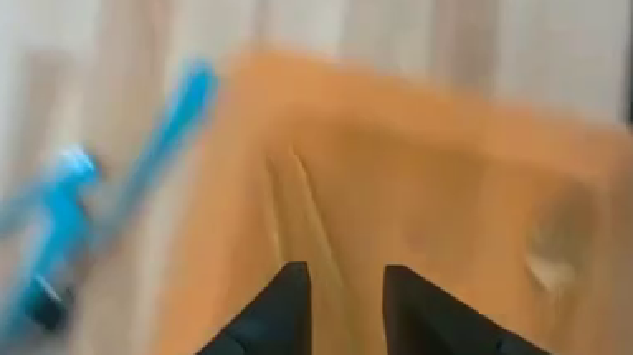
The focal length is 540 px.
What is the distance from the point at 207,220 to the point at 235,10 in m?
0.111

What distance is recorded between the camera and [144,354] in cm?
27.1

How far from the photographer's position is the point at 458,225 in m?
0.262

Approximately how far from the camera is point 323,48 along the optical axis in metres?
0.275

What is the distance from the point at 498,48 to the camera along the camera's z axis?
10.53 inches

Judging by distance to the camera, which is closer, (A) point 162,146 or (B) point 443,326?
(B) point 443,326

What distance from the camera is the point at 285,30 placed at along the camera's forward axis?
278mm

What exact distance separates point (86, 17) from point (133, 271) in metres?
0.140

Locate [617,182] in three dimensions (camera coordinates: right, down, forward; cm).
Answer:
(14.2, 0.3, 25.5)

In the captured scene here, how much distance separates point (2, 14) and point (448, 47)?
243mm

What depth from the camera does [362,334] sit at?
261 mm

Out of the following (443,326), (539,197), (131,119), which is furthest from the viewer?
(131,119)

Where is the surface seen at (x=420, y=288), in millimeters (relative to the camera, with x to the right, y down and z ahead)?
(18, 20, 94)

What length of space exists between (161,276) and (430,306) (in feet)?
0.706

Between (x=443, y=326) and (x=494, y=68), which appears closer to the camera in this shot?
(x=443, y=326)

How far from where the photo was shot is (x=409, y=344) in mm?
85

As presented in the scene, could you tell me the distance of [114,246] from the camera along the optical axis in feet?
0.908

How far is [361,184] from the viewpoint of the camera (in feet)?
0.879

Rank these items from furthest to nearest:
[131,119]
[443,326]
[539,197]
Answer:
[131,119]
[539,197]
[443,326]

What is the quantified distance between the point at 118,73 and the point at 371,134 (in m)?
0.139

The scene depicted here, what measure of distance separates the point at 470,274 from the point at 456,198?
0.122ft

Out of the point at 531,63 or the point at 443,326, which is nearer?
the point at 443,326

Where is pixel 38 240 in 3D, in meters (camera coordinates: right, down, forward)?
(-0.149, 0.034, 0.280)
